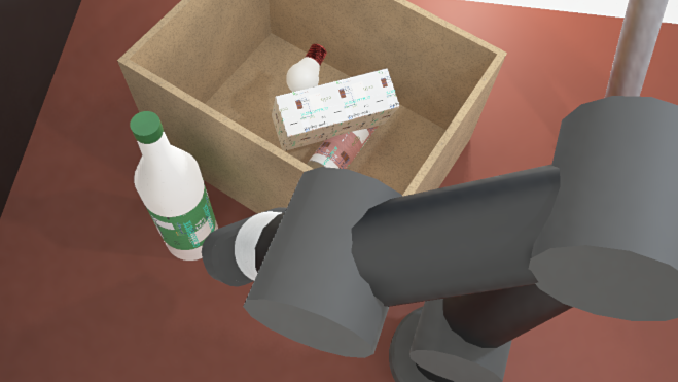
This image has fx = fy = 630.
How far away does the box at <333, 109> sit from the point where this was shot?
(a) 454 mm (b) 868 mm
b

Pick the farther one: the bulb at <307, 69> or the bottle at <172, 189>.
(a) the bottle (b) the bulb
b

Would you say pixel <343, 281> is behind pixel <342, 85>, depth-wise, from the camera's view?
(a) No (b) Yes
a

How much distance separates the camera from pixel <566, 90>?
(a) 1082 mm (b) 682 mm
a

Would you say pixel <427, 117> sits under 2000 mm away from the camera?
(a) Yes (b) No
a

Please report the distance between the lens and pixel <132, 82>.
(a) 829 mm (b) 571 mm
a

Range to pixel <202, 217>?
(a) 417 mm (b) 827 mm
b

